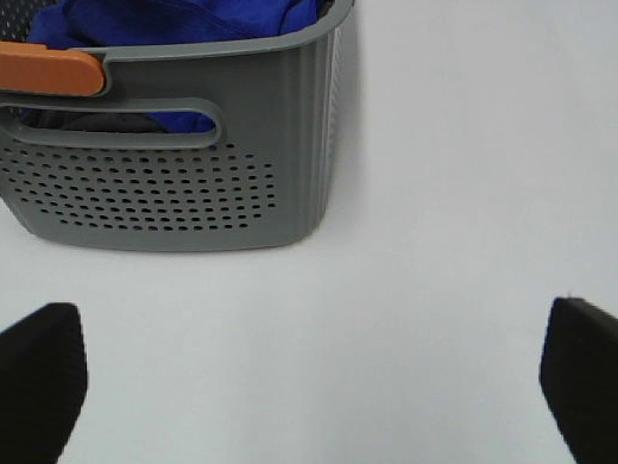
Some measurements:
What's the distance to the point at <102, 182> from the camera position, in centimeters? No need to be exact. Around 36 centimeters.
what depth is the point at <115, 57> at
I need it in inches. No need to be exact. That's 11 inches.
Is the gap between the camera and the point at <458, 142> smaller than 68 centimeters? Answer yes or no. yes
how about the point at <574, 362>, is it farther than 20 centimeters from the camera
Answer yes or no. no
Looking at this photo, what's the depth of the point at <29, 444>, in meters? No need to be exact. Roughly 0.10 meters.
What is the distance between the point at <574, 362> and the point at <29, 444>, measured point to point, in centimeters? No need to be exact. Just about 10 centimeters.
